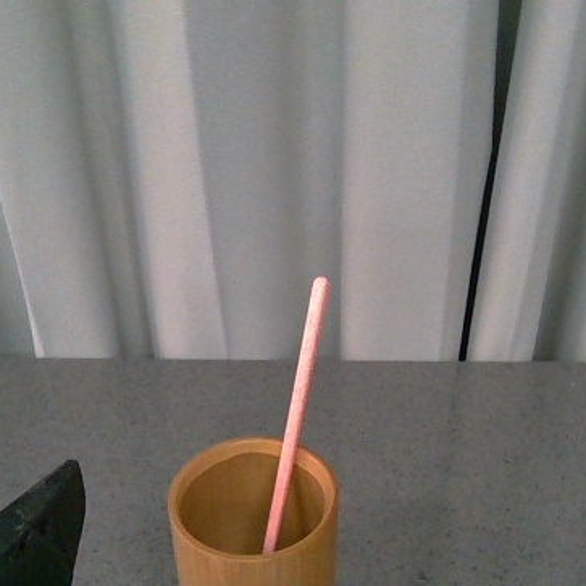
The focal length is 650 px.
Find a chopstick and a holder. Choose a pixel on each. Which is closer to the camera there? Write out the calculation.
Chopstick: pixel (297, 409), depth ≈ 32.4 cm
Holder: pixel (252, 575), depth ≈ 27.8 cm
Comparison: 27.8 < 32.4
Closer to the camera: holder
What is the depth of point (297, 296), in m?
0.645
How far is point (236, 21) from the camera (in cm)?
49.5
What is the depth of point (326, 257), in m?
0.632
